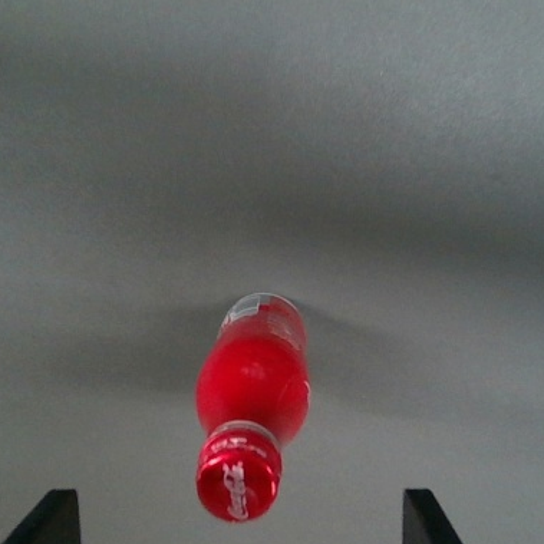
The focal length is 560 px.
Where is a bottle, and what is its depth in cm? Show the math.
Pixel: (251, 388)
Edges: (197, 407), (307, 407)
Size in the image = 307 - 197 = 110 px
True size: about 4.6 cm
Distance = focal length * true size / size in the image = 560 * 4.6 / 110 = 23.4 cm
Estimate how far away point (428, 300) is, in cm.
34.3
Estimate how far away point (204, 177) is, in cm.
33.0
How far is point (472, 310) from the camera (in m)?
0.344
